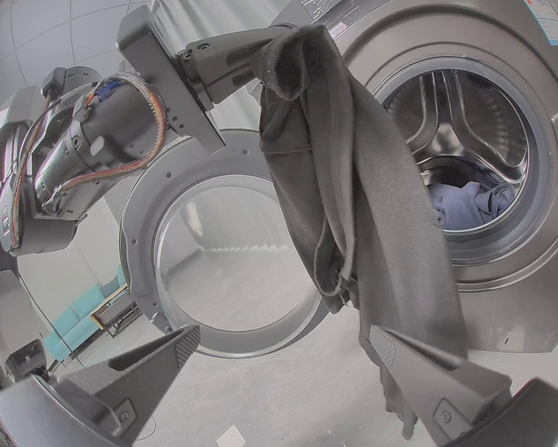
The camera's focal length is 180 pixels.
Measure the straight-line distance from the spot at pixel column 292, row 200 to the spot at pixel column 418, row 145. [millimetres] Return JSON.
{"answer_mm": 520}
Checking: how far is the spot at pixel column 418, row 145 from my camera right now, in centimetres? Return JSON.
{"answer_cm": 42.2}
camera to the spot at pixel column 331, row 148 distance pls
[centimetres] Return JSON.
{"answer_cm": 10.7}
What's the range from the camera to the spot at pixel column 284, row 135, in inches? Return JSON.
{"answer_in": 4.7}
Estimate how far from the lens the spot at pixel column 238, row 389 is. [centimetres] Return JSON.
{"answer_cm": 51.5}
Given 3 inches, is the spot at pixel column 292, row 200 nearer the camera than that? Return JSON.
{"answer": false}
